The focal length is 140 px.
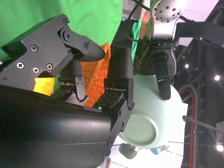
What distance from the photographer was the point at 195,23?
26.6 centimetres

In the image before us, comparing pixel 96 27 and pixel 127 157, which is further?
pixel 127 157

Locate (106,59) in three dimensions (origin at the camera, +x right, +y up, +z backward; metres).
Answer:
(-0.025, 0.091, -0.502)

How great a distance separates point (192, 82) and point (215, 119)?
6.952 feet

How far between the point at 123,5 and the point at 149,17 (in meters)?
0.490

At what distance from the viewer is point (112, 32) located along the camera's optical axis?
0.787m

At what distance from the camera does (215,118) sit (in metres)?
3.521

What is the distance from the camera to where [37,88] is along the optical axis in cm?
21.0

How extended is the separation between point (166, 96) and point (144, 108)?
0.171 feet

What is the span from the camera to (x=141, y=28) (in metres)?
2.460

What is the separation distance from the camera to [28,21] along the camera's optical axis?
0.728ft

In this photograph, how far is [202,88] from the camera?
15.296 ft

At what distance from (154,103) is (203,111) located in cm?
509.0

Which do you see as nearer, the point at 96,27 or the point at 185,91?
the point at 96,27

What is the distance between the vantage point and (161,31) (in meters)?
0.275

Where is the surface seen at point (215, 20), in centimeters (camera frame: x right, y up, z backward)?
(340.1, 208.2, -446.1)
